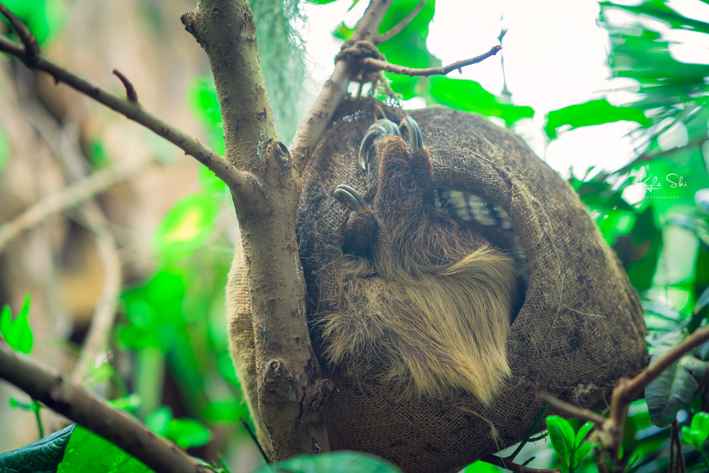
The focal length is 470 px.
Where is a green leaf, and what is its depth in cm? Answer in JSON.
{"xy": [475, 99], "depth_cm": 77.5}
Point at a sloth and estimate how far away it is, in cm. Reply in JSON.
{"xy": [419, 280], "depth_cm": 59.2}
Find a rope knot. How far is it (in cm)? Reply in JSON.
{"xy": [358, 54], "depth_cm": 60.7}
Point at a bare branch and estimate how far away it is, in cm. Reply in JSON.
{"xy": [424, 71], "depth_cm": 51.2}
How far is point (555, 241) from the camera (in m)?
0.577
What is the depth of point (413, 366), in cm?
52.8
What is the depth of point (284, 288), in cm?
50.2
